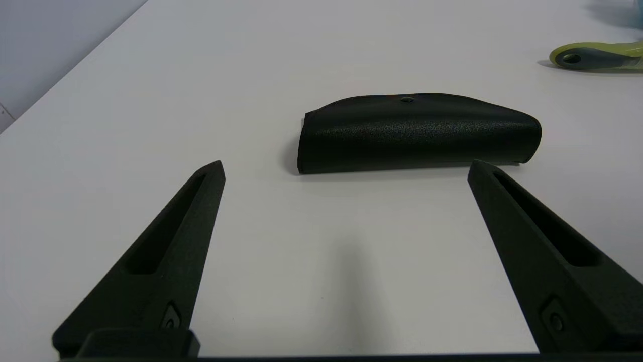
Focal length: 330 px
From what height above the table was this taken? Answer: Roughly 17.0 centimeters.
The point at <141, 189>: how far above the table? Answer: Roughly 0.0 centimeters.
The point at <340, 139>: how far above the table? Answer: Roughly 3.0 centimeters.
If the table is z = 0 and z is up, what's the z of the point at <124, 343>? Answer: Roughly 11.0 centimeters.
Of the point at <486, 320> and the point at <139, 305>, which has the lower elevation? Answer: The point at <486, 320>.
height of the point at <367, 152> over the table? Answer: Roughly 2.2 centimeters.
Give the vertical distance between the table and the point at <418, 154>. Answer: Roughly 1.9 centimeters.
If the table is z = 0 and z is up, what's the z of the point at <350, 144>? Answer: Roughly 2.7 centimeters.
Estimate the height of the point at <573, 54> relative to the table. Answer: Roughly 2.1 centimeters.
